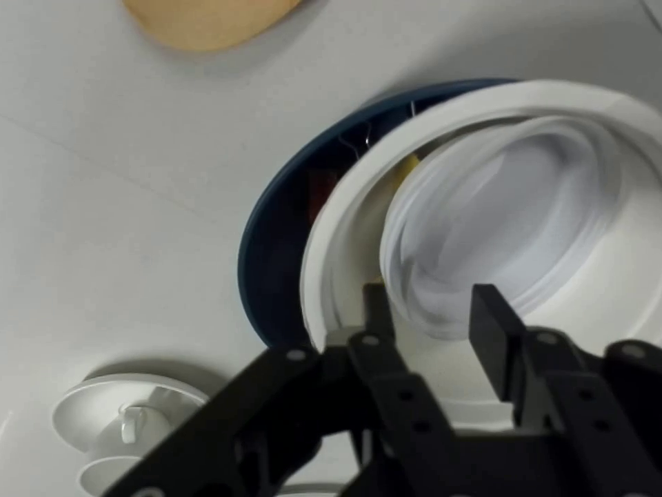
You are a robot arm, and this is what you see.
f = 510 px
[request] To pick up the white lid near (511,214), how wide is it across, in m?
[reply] 0.10
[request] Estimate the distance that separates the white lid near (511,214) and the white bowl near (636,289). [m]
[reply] 0.06
